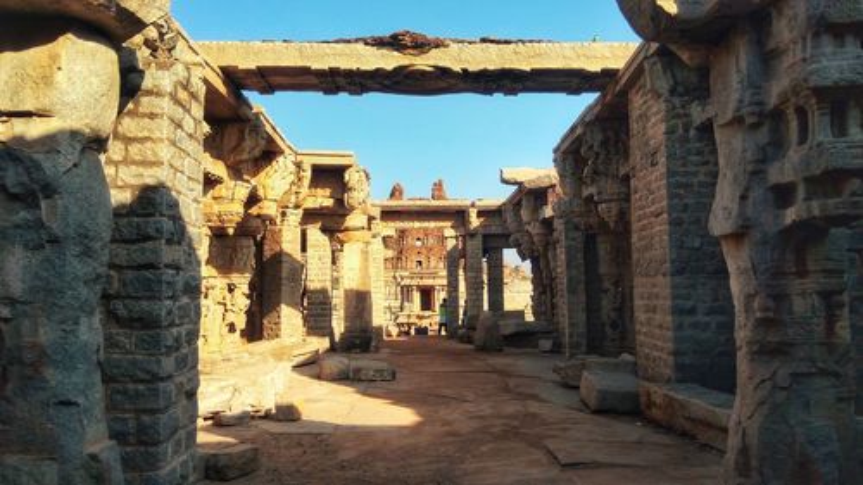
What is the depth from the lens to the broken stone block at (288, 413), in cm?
733.2
